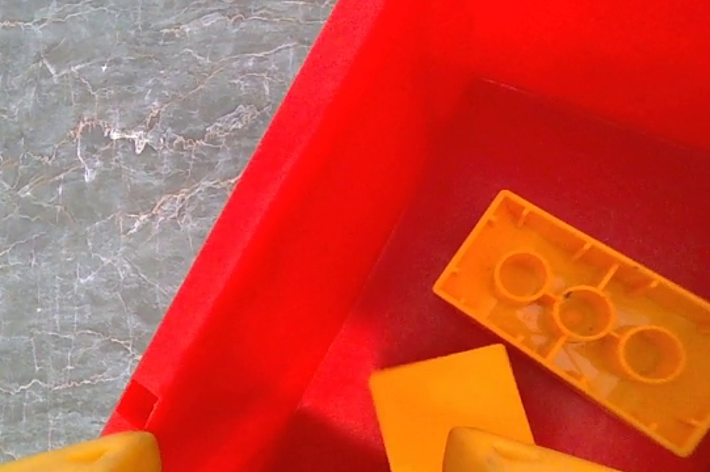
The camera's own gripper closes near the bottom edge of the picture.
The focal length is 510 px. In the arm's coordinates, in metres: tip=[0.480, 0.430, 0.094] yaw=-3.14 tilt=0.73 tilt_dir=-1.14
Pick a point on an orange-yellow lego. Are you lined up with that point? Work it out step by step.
Orange-yellow lego: at (624, 334)
Going straight down, the gripper lands at: (370, 418)
Offset right in the image ≈ 0.063 m
Offset up in the image ≈ 0.022 m
Image right, in the arm's axes = (cos(yaw), sin(yaw)) = (cos(-3.14), sin(-3.14)) = (-1.000, -0.002)
Image up, in the arm's axes = (-sin(yaw), cos(yaw)) = (0.002, -1.000)
Move = offset right * image right + offset up * image up = 0.063 * (-1.000, -0.002) + 0.022 * (0.002, -1.000) = (-0.063, -0.022) m
Goal = tip + move = (0.480, 0.430) + (-0.063, -0.022) = (0.417, 0.408) m
Length of the move = sqrt((-0.063)^2 + (-0.022)^2) = 0.067 m
Lined up (within 0.02 m)? 0.067 >= 0.02, so no
